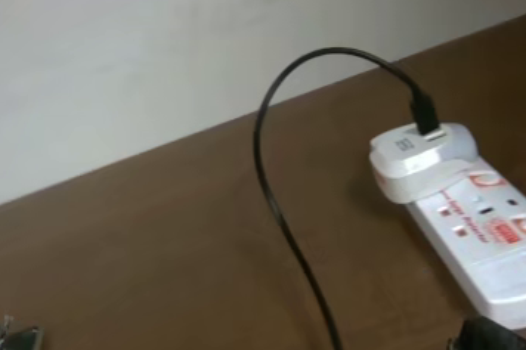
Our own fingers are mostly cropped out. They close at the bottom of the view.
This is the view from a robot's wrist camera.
In the end effector frame, the vertical misalignment between the approach axis and the phone at (21,344) is 9.1 inches down.
Measured along the approach axis, the fingertips are short of the phone at (21,344) by 8.7 inches.
The left/right gap between the gripper fingers and the phone at (21,344) measures 6.8 inches left.
